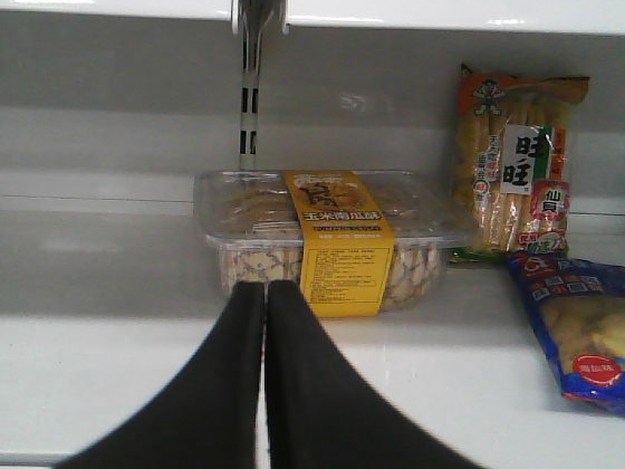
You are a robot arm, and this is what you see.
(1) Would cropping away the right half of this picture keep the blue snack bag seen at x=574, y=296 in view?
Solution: No.
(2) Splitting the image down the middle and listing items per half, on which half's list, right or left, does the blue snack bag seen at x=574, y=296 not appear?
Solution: Left.
